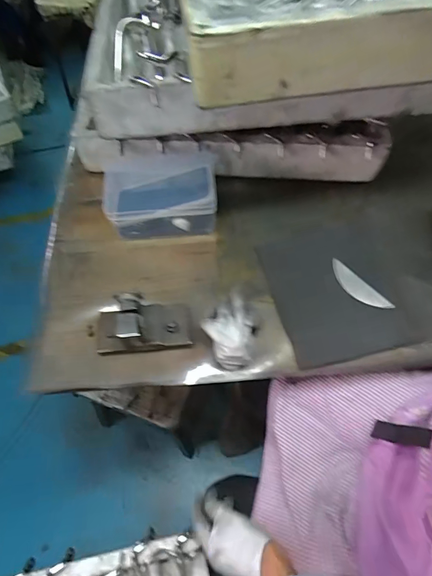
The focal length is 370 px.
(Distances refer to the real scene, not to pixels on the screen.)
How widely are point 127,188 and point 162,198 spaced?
67 mm

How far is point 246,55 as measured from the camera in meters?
0.360

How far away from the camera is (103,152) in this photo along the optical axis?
2.153 feet

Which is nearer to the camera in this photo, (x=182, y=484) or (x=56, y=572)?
(x=56, y=572)

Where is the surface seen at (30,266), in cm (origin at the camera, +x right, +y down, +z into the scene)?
(-83.7, -9.8, 163.6)

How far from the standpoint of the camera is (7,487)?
1.226 meters

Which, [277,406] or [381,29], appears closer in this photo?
[381,29]

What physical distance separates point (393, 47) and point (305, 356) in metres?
0.379

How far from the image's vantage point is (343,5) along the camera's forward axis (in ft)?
1.204

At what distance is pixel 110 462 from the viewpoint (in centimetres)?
122.1

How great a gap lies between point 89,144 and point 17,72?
2086 mm

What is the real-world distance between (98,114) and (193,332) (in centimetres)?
34.7

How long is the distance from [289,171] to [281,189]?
39 millimetres

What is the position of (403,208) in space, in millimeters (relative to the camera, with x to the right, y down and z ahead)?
(320, -137, 644)

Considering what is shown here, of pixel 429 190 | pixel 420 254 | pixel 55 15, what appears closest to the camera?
pixel 420 254

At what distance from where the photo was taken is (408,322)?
540mm

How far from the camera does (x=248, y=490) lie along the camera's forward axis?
69.1cm

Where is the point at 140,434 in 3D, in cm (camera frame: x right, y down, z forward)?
(-25.6, 49.2, 127.1)

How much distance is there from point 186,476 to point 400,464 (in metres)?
0.896

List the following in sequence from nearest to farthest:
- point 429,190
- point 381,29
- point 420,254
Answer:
point 381,29 → point 420,254 → point 429,190

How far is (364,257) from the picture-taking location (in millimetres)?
580

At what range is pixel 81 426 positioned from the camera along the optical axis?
1243 millimetres

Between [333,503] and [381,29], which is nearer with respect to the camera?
[381,29]
